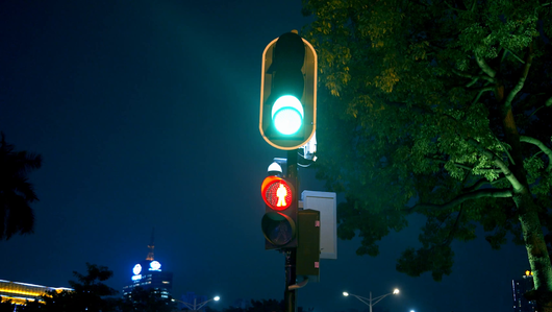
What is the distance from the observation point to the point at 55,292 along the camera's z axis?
32.1 metres

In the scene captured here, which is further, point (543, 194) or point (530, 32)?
point (543, 194)

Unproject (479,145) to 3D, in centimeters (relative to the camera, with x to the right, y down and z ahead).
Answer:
(592, -30, 1299)

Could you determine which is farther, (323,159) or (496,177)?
(323,159)

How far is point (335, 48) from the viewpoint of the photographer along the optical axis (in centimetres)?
1287

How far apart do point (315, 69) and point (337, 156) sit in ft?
45.0

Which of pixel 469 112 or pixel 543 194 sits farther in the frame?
pixel 543 194

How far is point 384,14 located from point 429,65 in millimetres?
2779

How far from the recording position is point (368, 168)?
55.0 feet

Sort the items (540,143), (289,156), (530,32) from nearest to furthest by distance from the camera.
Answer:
(289,156)
(530,32)
(540,143)

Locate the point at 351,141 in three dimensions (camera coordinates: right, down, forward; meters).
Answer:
(2.89, -0.56, 17.17)

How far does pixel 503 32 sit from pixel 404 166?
5476mm

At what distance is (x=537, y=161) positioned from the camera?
49.5 ft

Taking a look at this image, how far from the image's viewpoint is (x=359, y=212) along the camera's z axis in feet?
60.6

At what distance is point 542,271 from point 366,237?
6.96 metres

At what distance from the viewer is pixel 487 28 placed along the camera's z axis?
12579 millimetres

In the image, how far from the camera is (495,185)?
619 inches

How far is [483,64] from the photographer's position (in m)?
13.8

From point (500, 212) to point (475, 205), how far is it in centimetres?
142

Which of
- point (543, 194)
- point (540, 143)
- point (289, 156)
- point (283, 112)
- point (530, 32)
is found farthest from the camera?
point (543, 194)

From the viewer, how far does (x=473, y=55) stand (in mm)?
14698

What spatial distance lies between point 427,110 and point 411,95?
35.6 inches

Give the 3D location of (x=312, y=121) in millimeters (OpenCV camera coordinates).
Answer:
(283, -261, 3429)
